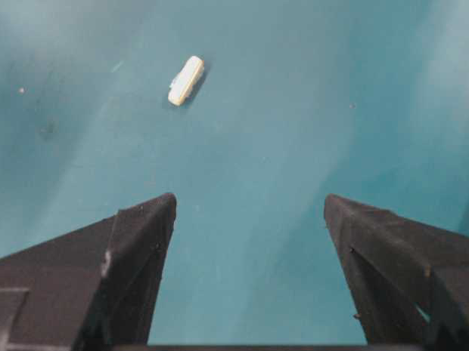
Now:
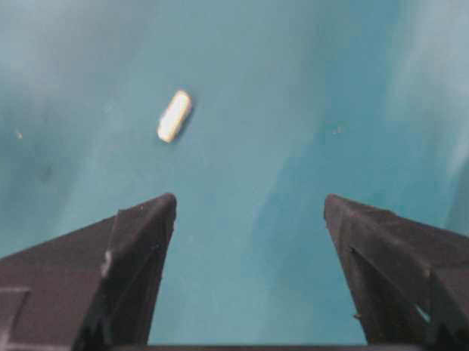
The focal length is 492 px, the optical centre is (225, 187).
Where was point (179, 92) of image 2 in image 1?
[192, 57]
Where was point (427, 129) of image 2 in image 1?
[446, 109]
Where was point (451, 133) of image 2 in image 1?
out of view
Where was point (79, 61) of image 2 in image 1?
[87, 17]
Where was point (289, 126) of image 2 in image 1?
[304, 97]
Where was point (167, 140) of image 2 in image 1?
[177, 103]
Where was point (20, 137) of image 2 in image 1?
[22, 91]
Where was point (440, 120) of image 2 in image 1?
[460, 100]
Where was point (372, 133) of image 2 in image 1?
[389, 109]
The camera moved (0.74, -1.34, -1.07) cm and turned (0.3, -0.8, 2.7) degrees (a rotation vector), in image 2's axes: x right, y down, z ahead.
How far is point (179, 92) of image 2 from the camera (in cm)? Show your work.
Match in image 1: (192, 57)
Lens distortion: small
Without the rotation = (192, 57) rotated by (-0.3, 0.8, -2.7) degrees = (193, 61)
Disparity in y = 61 - 92 = -31 px
Pixels from centre = 61 - 187 = -126 px
Depth = (focal length * move down - pixels from centre * move ahead) / disparity = (492 * (-1.34) - (-126) * (-1.07)) / (-31) = (-659.28 - 134.82) / (-31) = -794.1 / (-31) = 25.6 cm
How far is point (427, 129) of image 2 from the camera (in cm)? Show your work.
Match in image 1: (446, 109)
Lens distortion: small
Without the rotation = (446, 109) rotated by (-0.3, 0.8, -2.7) degrees = (450, 101)
Disparity in y = 101 - 129 = -28 px
Pixels from centre = 101 - 187 = -86 px
Depth = (focal length * move down - pixels from centre * move ahead) / disparity = (492 * (-1.34) - (-86) * (-1.07)) / (-28) = (-659.28 - 92.02) / (-28) = -751.3 / (-28) = 26.8 cm
